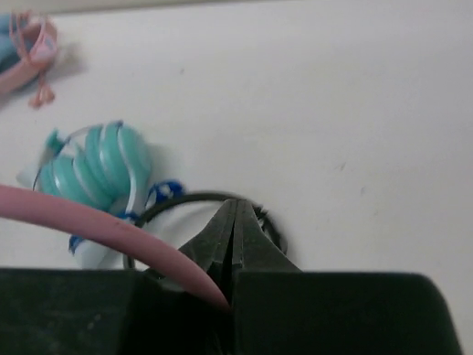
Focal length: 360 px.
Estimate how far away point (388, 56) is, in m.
0.479
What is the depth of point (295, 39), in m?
0.524
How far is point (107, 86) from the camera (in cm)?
55.0
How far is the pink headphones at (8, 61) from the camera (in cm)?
57.2
